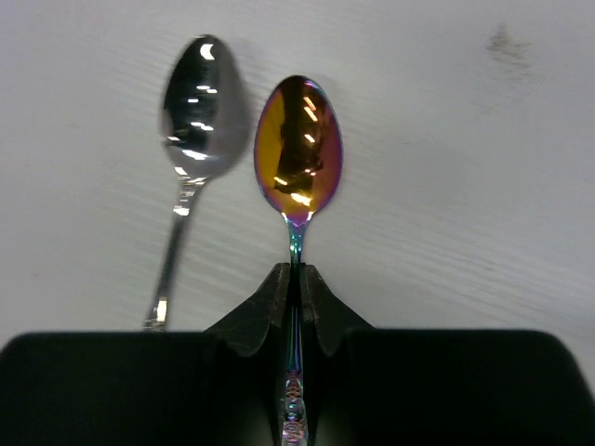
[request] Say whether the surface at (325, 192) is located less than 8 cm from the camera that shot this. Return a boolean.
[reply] false
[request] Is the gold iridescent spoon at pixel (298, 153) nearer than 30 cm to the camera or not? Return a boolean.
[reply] true
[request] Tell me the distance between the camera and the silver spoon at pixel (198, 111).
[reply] approximately 13.0 cm
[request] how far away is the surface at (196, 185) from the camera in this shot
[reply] approximately 14.9 cm
